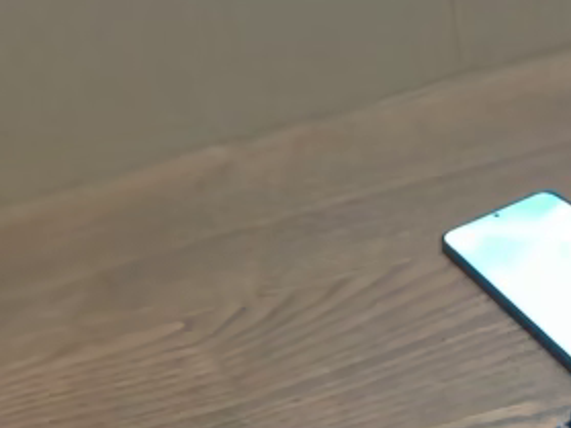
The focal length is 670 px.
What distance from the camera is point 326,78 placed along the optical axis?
23.87 inches

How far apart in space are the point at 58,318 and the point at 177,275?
0.086 m

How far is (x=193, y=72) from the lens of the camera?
1.954 ft

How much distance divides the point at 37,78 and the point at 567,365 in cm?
49.0

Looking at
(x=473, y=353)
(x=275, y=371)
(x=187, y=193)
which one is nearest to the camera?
(x=473, y=353)

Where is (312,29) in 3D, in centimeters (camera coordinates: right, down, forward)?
(2.2, -16.1, 58.5)

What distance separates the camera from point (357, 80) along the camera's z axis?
0.609 meters

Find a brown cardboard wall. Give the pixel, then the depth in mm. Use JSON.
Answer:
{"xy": [103, 15], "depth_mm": 568}

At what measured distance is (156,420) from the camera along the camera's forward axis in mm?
341

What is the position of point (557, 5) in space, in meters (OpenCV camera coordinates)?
(0.234, -0.181, 0.589)

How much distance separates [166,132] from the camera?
0.620m

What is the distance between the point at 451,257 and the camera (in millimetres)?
392

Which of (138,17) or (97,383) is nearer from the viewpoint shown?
(97,383)

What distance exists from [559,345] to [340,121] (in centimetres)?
33.0

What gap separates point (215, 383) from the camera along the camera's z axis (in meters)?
0.354

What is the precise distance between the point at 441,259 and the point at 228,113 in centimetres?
29.0

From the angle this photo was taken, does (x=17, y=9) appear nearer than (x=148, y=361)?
No

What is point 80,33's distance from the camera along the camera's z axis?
0.574 meters
